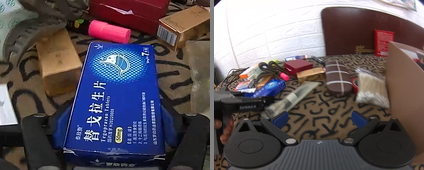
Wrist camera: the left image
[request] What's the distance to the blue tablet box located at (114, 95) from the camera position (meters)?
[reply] Approximately 0.131 m.
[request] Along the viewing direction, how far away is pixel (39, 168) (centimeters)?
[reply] About 6.6 cm.
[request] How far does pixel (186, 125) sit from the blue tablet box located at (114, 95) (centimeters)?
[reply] Close to 4.6 cm.
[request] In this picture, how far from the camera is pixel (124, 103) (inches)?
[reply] Roughly 5.0 in from the viewpoint.
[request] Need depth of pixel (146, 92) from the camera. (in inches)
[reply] It's about 5.2 in away.
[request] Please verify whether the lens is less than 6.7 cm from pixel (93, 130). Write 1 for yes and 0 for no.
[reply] 0
